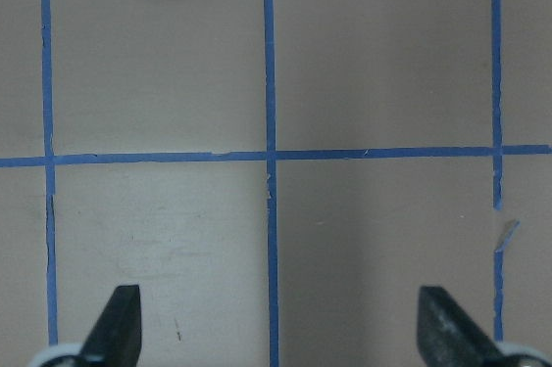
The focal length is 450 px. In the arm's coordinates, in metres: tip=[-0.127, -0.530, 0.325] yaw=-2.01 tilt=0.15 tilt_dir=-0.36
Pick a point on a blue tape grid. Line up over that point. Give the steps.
Blue tape grid: pixel (269, 154)
Spot straight below the gripper: (259, 198)
Offset right in the picture: about 0.011 m
Offset up in the picture: about 0.048 m
Picture right, in the arm's axes = (cos(yaw), sin(yaw)) = (cos(-2.01), sin(-2.01)) = (-0.425, -0.905)
Picture up, in the arm's axes = (-sin(yaw), cos(yaw)) = (0.905, -0.425)
Move = offset right * picture right + offset up * picture up = 0.011 * (-0.425, -0.905) + 0.048 * (0.905, -0.425) = (0.039, -0.030) m
New position = tip + move = (-0.127, -0.530) + (0.039, -0.030) = (-0.088, -0.560) m
Length of the move = sqrt(0.039^2 + (-0.030)^2) = 0.049 m
Lined up before moving (within 0.02 m)? 0.049 >= 0.02, so no
